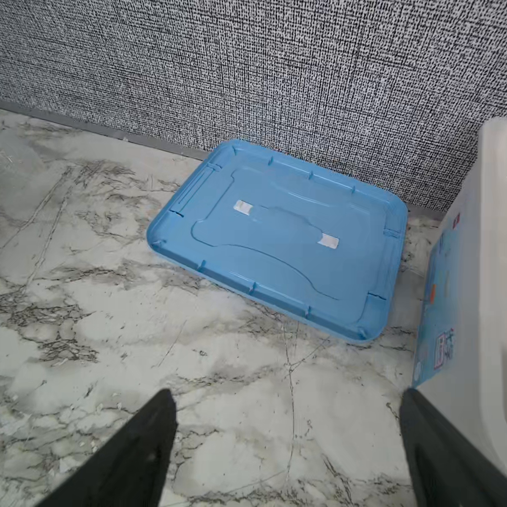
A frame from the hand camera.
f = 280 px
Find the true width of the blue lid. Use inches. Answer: 13.2 in.
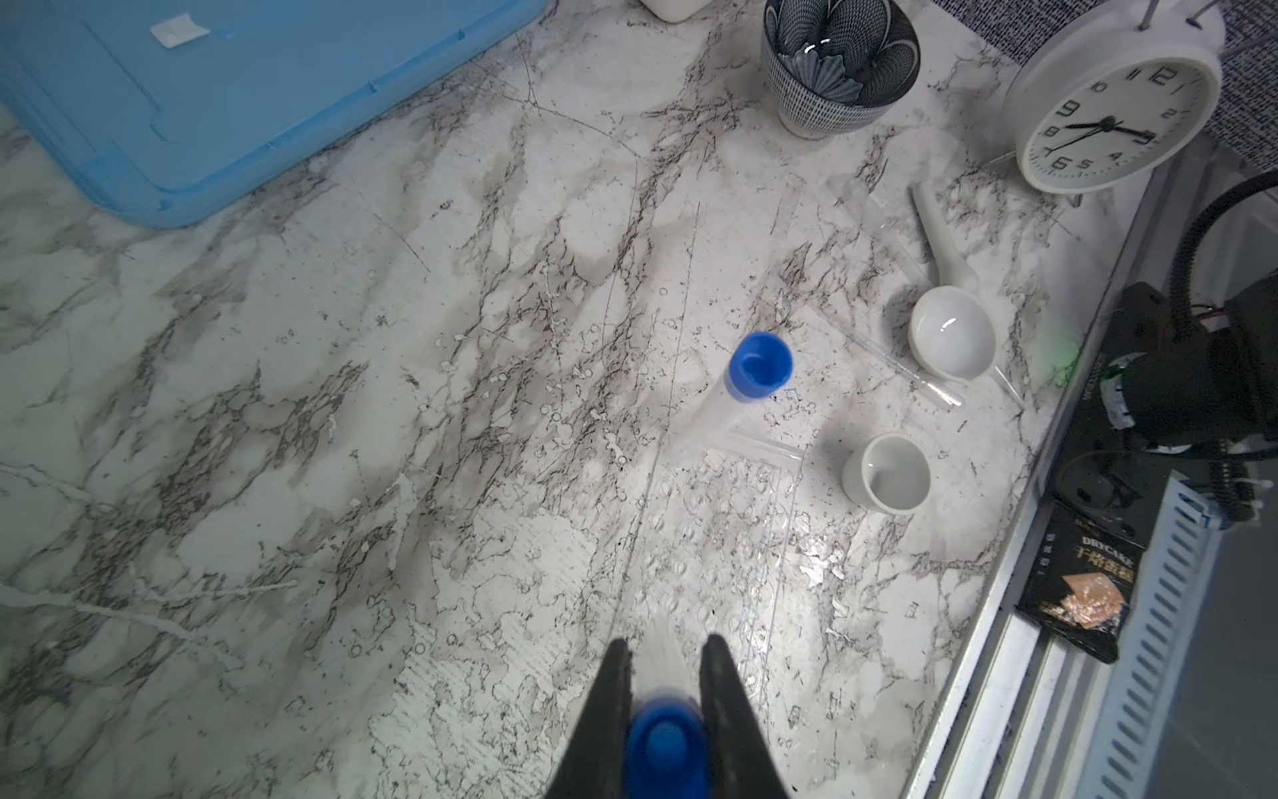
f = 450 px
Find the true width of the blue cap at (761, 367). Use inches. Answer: 0.6 in.
